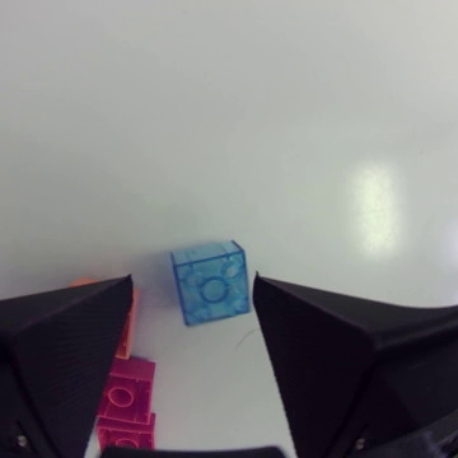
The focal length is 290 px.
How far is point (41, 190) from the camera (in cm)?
14.5
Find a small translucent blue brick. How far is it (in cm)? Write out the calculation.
Position in the image: (208, 265)
Endpoints: (177, 289), (246, 275)
Size in pixels = sqrt((246 - 177)^2 + (289 - 275)^2) = 70 px
Physical size ≈ 3.1 cm
Depth = focal length * physical size / size in pixels = 290 * 3.1 / 70 = 12.8 cm
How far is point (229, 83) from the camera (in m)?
0.151
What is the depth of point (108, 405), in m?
0.120
